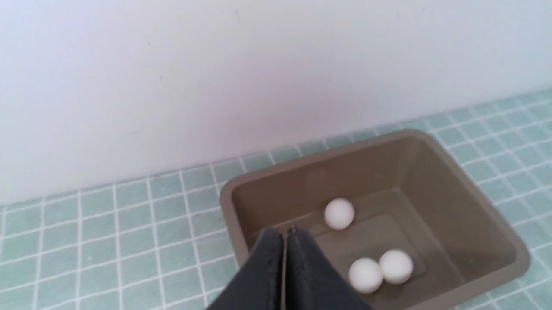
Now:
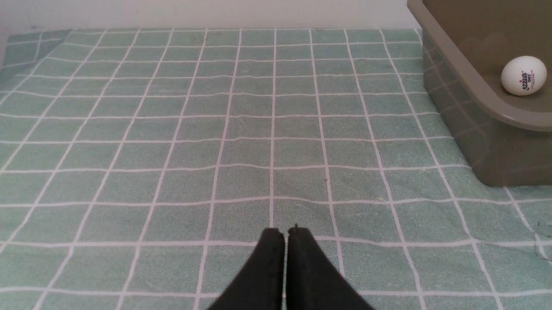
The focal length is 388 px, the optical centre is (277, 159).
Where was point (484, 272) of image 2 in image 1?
out of view
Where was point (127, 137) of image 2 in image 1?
out of view
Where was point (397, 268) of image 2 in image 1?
out of view
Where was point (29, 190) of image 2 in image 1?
out of view
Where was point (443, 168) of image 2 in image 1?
out of view
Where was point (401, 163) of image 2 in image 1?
out of view
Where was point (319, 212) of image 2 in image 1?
out of view
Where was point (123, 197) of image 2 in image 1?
out of view
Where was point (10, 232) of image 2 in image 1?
out of view
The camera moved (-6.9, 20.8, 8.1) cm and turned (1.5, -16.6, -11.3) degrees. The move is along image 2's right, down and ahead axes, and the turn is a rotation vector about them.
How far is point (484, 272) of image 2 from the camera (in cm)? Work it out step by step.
Same point in image 1: out of view, so can't triangulate
Estimated depth ≈ 25.8 cm
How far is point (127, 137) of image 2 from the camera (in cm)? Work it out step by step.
Same point in image 1: out of view, so can't triangulate
Estimated depth ≈ 37.1 cm
